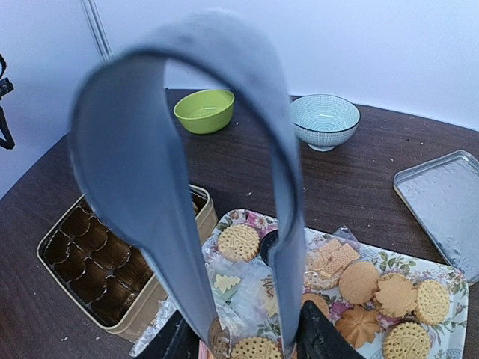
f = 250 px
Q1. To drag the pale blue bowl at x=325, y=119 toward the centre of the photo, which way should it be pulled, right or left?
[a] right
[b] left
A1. b

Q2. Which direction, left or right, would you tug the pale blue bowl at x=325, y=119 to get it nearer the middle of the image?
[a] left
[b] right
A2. a

